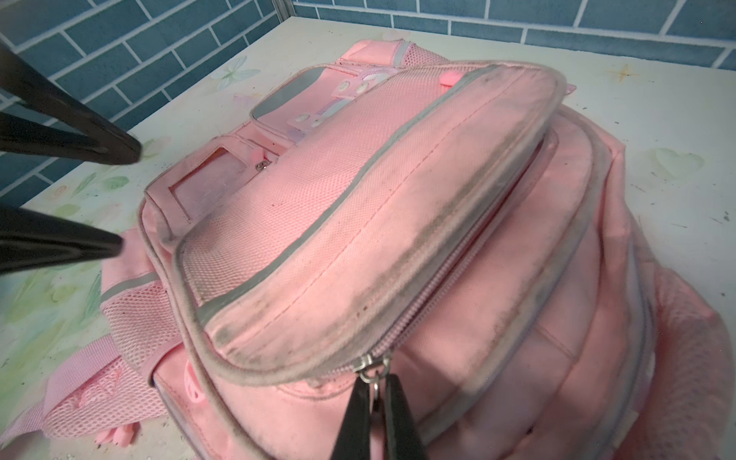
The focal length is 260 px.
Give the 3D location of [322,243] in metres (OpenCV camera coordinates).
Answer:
(-0.022, 0.001, 0.113)

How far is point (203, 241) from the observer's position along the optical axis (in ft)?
0.507

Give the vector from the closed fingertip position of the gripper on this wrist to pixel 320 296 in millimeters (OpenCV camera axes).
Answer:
(-20, -30, 6)

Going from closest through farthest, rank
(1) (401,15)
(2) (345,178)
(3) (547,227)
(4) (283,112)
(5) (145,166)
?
(3) (547,227) < (2) (345,178) < (4) (283,112) < (5) (145,166) < (1) (401,15)

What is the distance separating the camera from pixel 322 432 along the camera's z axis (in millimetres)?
91

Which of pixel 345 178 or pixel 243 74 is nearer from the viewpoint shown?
pixel 345 178

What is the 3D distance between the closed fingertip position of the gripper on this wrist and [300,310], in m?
0.038

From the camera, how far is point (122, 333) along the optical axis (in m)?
0.155

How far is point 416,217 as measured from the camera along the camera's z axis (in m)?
0.103

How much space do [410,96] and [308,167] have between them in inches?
3.38

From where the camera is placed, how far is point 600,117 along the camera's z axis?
0.907 feet

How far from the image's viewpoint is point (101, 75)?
1.513ft

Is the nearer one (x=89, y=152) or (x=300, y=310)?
(x=300, y=310)

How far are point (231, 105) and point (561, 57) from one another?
1.650 ft

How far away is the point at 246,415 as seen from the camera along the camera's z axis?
0.107 m

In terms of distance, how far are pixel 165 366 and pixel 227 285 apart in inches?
2.79

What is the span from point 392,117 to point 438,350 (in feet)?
0.449

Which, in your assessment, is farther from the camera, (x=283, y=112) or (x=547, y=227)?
(x=283, y=112)

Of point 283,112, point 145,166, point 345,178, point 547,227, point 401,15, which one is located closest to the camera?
point 547,227

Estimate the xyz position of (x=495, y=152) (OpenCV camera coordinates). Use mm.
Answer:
(53, -36, 113)

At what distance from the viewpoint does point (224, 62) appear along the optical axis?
59.6 cm

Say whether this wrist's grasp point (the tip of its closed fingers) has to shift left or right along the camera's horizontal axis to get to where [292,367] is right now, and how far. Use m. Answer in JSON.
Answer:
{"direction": "left", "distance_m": 0.027}

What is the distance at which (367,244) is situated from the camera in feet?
0.341

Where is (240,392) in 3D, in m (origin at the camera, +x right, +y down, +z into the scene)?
(-0.057, 0.060, 0.110)

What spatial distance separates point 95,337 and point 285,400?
0.955 ft

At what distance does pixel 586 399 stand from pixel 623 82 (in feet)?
1.171

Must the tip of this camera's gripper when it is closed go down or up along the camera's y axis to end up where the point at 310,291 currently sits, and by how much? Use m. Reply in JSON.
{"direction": "up", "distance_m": 0.031}
